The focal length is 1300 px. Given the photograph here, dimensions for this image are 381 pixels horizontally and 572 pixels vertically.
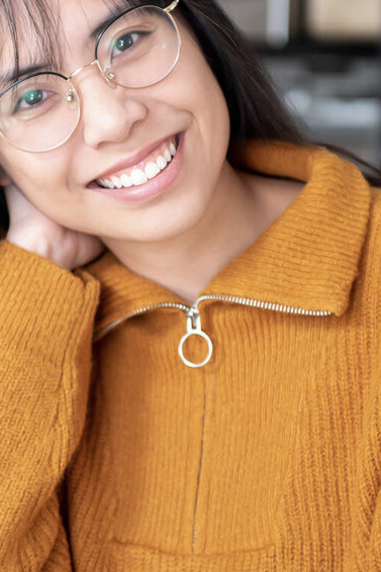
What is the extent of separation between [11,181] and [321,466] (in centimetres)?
40

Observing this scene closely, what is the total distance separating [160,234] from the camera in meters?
1.08

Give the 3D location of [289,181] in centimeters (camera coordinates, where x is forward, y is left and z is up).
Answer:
(123, -9, 10)

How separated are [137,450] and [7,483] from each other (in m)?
0.13

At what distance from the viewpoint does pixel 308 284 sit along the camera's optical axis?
104cm

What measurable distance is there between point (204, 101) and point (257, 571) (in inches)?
15.3

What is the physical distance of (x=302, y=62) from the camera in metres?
3.17

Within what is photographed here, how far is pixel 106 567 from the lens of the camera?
108cm

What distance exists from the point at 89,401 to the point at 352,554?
0.91ft

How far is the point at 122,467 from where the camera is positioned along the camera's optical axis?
3.65 feet

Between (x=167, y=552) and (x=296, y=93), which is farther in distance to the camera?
(x=296, y=93)

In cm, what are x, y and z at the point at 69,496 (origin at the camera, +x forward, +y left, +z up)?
(111, 10, -18)

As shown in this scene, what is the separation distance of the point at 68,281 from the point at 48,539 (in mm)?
218

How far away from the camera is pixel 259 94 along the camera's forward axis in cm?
120

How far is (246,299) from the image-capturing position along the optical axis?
41.7 inches

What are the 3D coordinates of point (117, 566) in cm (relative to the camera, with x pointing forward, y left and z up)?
(107, 6, -23)

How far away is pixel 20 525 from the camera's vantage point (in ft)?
3.34

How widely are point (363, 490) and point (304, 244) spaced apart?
0.21 metres

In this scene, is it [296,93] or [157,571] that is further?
[296,93]

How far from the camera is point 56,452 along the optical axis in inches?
41.1

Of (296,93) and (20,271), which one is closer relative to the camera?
(20,271)
